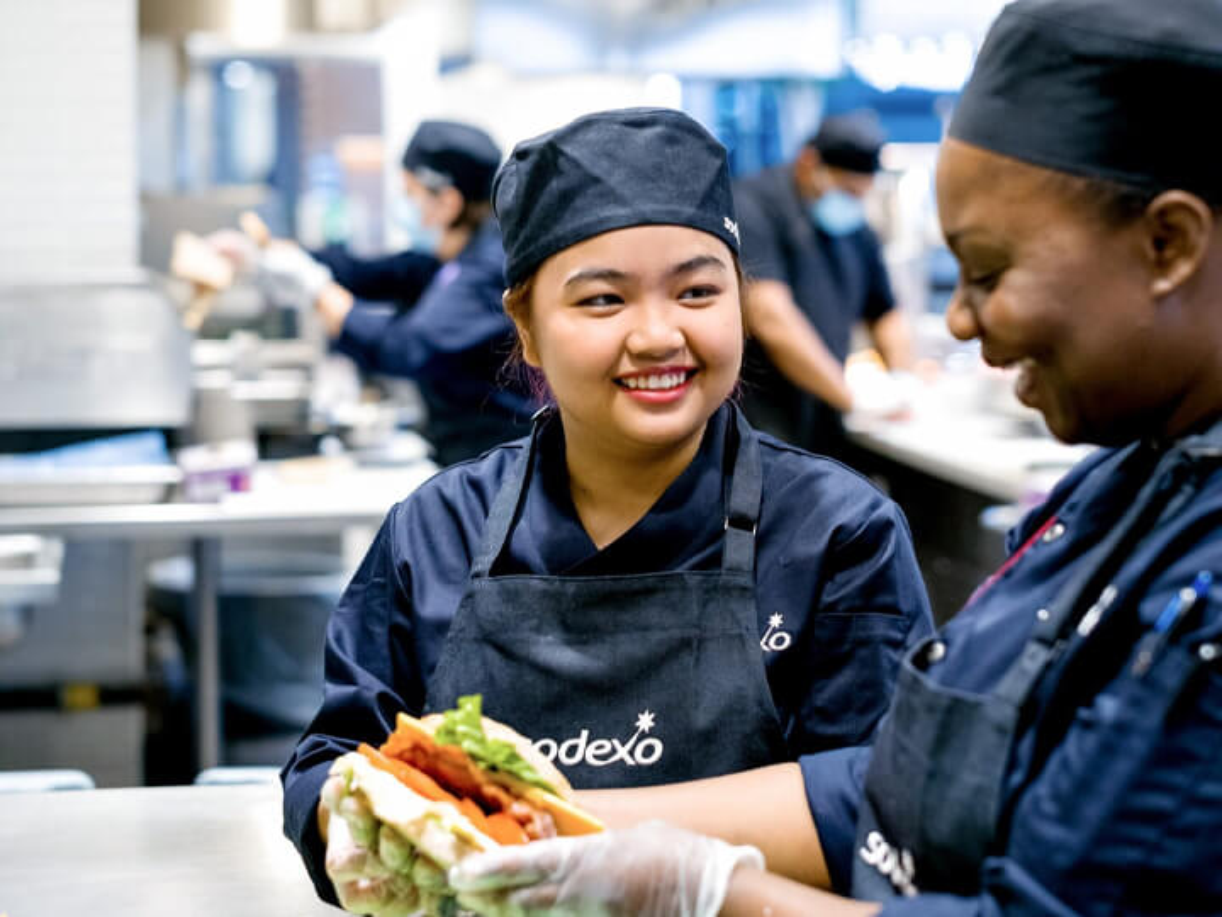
estimated 3D distance, the person wearing blue face mask at pixel x=813, y=282 to the black uniform sleeve at pixel x=352, y=691	10 ft
the rolled sleeve cuff at pixel x=835, y=805 depth value	6 ft
3D dist the rolled sleeve cuff at pixel x=835, y=805 to the clear plastic glove at pixel x=289, y=275	10 ft
